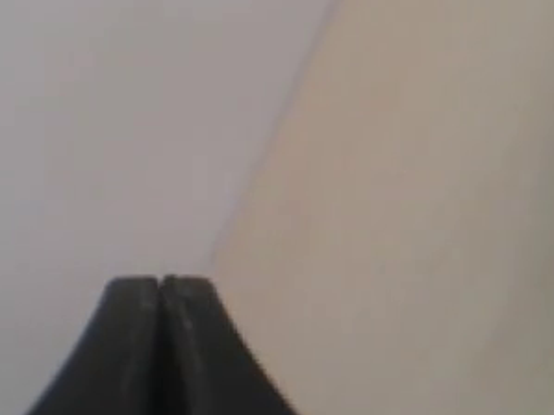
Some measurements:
Looking at this photo, what's the depth of the spot at pixel (297, 89)? (Unit: cm)

67.9

how far away is the spot at pixel (75, 275) from the camera in this shot
(Unit: cm)

69.6

Straight-line distance, the spot at pixel (75, 275) to the spot at pixel (199, 306)? (Unit: cm)

60.8

In terms of distance to the camera, which is greater: the spot at pixel (519, 138) or the spot at pixel (221, 108)?

spot at pixel (221, 108)

If I drew a straight line from the spot at pixel (223, 186) to the spot at pixel (221, 108), how long would it be? (Unit: cm)

6.6

Which of the spot at pixel (199, 306) and the spot at pixel (67, 247) is at the front, depth-wise?

spot at pixel (199, 306)

I need the actual distance from the spot at pixel (297, 89) to the spot at pixel (519, 138), not the on-screen one. (Unit: cm)

28.2

